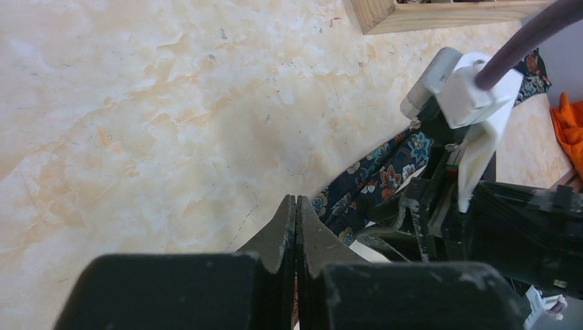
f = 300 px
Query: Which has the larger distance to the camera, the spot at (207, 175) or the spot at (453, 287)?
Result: The spot at (207, 175) is deeper.
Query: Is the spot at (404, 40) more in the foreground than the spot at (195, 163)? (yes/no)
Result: no
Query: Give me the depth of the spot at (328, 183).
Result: 0.283 meters or so.
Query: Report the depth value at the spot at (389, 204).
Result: That's 0.255 meters.
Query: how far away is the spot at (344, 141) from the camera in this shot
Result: It's about 0.301 meters away.
